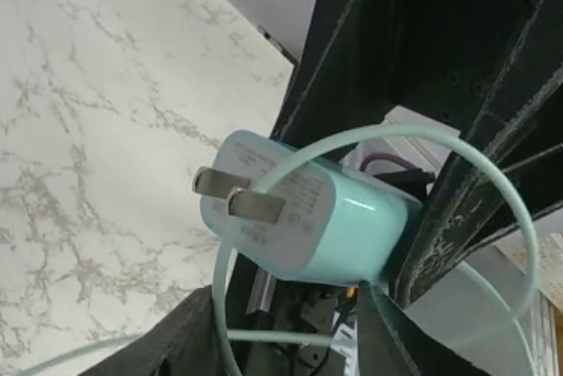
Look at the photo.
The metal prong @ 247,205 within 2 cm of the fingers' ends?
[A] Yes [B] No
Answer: B
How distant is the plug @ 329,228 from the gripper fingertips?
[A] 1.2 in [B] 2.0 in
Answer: A
